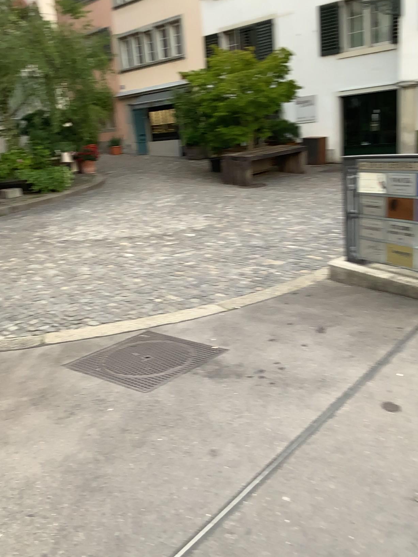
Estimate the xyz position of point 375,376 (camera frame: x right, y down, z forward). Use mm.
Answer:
(957, 563, 3151)

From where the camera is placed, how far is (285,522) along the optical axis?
2.02 m

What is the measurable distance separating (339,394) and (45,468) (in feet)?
5.12

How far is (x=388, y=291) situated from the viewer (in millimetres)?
4761

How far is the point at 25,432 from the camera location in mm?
2816

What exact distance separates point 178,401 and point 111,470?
71 cm

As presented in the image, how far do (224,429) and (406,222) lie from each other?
2.68 meters

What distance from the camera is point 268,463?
2391mm

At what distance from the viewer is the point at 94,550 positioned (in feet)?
6.37

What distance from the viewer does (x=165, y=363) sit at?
3.66 m

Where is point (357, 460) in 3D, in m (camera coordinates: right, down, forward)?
(0.64, 0.79, 2.36)

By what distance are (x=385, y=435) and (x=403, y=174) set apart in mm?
2652

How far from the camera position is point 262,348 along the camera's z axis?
12.4 feet

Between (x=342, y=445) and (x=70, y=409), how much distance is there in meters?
1.49

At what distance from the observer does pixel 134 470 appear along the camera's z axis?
240cm

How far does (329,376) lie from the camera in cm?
322

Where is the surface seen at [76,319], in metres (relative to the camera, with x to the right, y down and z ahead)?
(-1.16, 0.36, 4.75)
